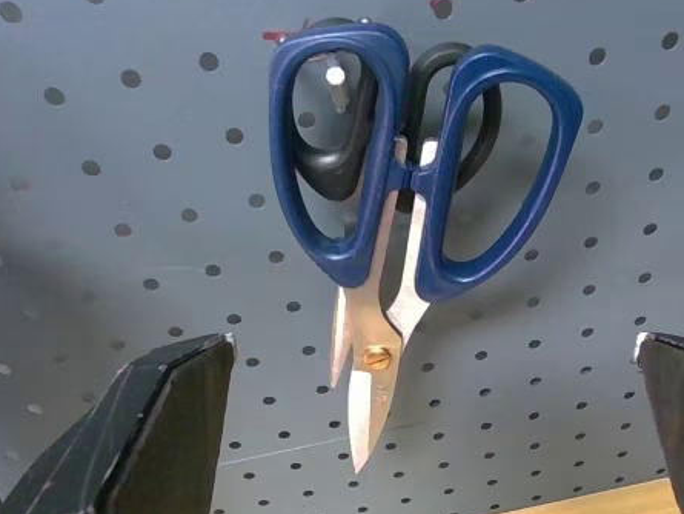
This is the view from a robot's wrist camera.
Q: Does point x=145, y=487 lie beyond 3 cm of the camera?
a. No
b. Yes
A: b
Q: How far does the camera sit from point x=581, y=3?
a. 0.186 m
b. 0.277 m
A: a
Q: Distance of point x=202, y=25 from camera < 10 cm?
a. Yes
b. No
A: b
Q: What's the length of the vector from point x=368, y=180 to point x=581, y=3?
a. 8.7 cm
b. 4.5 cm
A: a
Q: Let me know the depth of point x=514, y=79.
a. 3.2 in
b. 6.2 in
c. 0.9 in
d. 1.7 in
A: b
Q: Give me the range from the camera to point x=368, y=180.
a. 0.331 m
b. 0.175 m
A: b
